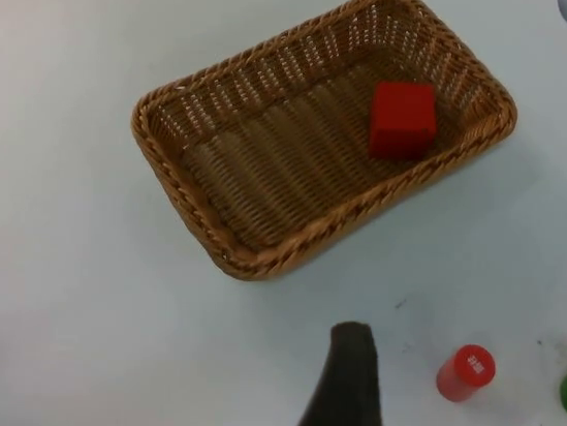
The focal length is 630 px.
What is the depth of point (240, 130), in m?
0.578
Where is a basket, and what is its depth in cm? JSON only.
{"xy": [254, 142], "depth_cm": 57.3}
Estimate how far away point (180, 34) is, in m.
0.650
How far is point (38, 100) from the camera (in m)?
0.603
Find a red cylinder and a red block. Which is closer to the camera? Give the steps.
Red cylinder: at (469, 369), depth ~ 43.5 cm
Red block: at (403, 123), depth ~ 52.2 cm
Compare the depths: 43.5 < 52.2
Closer: red cylinder
